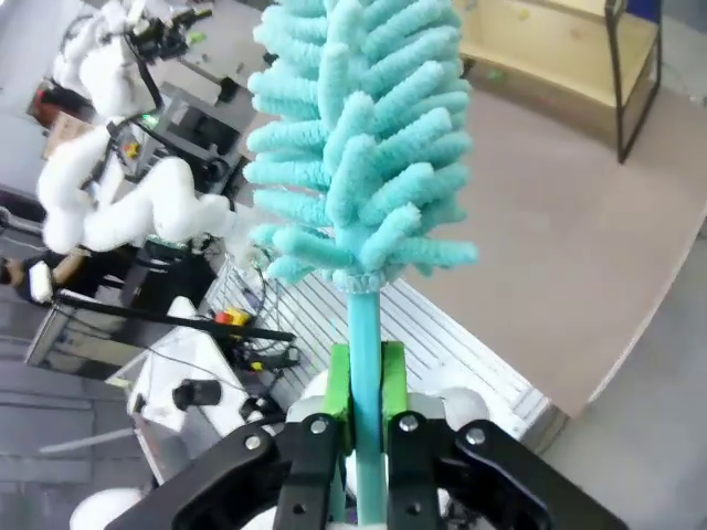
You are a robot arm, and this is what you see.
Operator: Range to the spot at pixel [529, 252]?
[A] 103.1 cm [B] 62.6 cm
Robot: [B]
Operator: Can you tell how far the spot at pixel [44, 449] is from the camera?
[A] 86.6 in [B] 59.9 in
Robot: [A]
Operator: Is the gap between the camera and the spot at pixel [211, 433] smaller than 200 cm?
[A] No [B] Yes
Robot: [B]
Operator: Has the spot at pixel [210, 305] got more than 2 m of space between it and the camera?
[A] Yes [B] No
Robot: [B]
